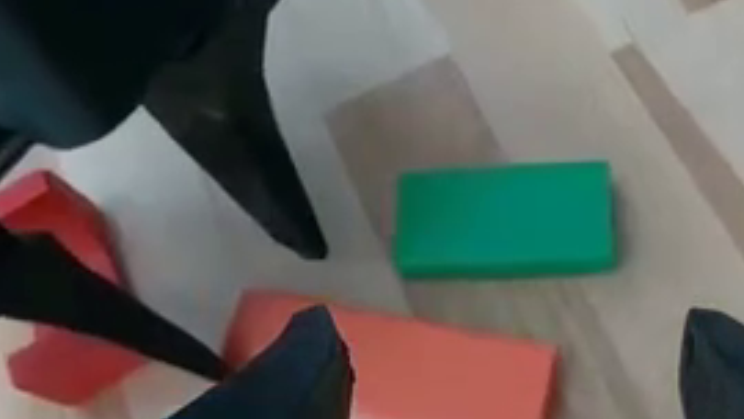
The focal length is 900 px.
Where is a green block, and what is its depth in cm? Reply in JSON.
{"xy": [508, 221], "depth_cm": 24.7}
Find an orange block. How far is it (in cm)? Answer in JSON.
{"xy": [453, 384], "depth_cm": 23.1}
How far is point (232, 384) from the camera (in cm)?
8.4
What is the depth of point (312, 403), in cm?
8.2
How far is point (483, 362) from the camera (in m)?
0.231
